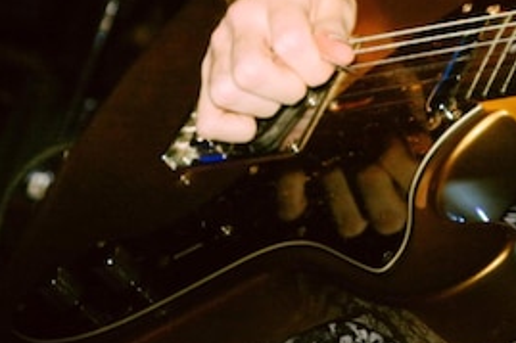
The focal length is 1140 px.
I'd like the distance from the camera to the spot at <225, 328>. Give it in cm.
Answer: 62.7 centimeters.
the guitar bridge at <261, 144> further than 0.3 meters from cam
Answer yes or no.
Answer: Yes.
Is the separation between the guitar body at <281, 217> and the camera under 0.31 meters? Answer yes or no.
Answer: No.
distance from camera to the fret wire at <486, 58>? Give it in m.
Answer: 0.588 meters.
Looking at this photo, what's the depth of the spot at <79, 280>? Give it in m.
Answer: 0.668 meters.
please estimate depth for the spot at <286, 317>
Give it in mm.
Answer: 626 millimeters.
